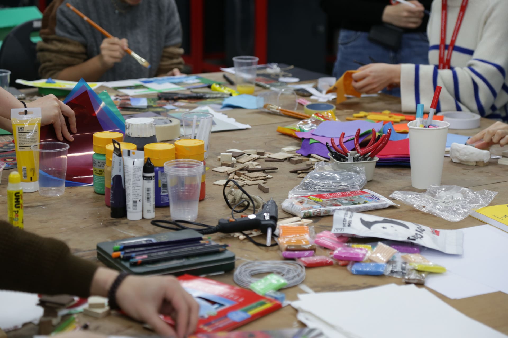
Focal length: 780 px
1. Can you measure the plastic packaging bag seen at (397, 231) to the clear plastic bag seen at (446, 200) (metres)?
Roughly 0.209 metres.
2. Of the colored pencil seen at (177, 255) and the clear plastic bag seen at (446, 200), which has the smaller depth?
The colored pencil, I think.
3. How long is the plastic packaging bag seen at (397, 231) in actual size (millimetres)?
I'd guess 218 millimetres.
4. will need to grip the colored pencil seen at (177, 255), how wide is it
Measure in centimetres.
Best guess: 0.6 centimetres.
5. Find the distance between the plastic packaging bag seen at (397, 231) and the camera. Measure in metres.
The depth is 1.307 metres.
